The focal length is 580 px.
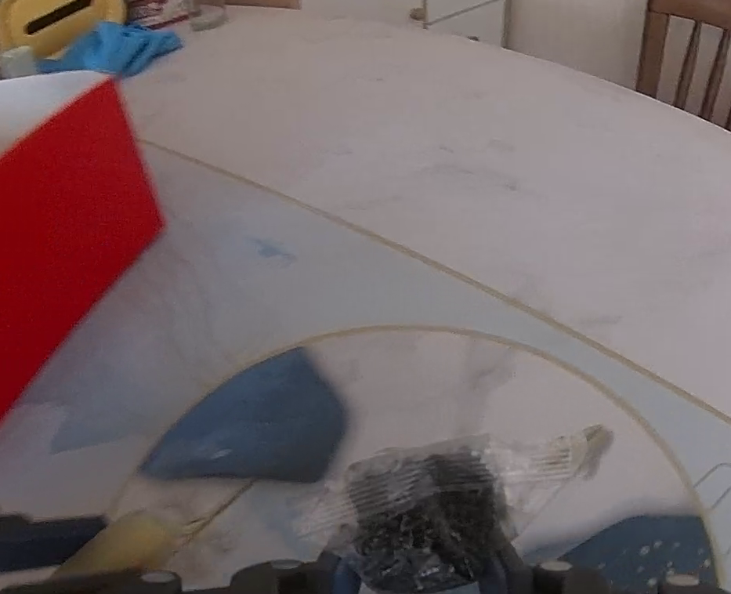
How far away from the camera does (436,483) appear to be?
119mm

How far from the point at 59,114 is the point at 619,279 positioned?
299 mm

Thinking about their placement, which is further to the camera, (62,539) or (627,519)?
(627,519)

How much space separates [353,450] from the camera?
0.229 meters

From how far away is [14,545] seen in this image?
144mm

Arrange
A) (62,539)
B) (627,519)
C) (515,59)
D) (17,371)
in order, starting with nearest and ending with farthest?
(62,539) → (627,519) → (17,371) → (515,59)

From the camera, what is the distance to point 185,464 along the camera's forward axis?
0.231 meters

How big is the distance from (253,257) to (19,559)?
20.9 cm

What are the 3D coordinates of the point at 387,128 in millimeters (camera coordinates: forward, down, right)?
(419, -124, 14)

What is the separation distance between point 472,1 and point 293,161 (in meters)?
0.830

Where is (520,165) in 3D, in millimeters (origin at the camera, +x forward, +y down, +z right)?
(370, -89, 99)

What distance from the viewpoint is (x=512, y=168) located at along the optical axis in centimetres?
36.9

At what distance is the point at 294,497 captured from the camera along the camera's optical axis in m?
0.216

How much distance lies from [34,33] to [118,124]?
0.490 metres

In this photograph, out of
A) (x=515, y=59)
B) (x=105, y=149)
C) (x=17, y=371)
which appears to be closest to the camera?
(x=17, y=371)

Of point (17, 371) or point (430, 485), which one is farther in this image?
point (17, 371)

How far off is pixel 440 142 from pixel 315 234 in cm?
12.6

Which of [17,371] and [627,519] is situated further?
[17,371]

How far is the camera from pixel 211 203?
37.0 centimetres

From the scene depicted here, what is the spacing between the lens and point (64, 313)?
289mm

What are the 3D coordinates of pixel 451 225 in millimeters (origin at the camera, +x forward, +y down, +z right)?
(329, -41, 48)

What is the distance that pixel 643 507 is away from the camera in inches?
7.76

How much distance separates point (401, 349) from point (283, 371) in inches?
2.15
